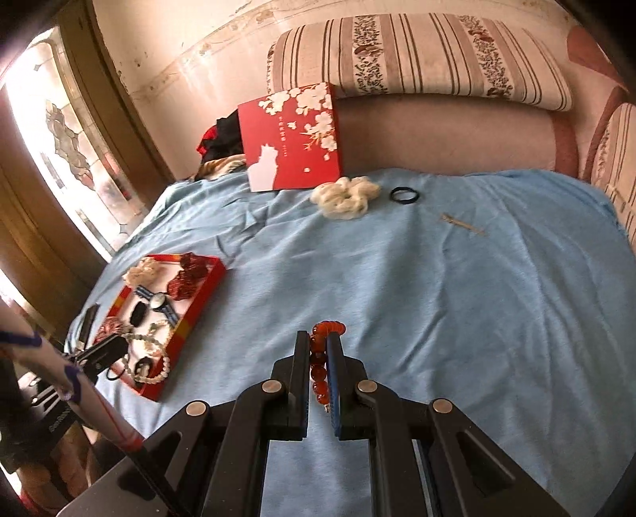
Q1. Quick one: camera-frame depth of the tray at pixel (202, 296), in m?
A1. Maybe 0.361m.

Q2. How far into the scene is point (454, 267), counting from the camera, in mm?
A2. The depth is 291mm.

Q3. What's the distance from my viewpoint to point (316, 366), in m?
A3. That's 0.115m.

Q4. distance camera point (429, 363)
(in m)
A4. Roughly 0.226m.

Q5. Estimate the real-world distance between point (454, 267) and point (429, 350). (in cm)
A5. It comes to 12.5cm.

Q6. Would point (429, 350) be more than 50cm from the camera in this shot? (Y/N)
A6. N

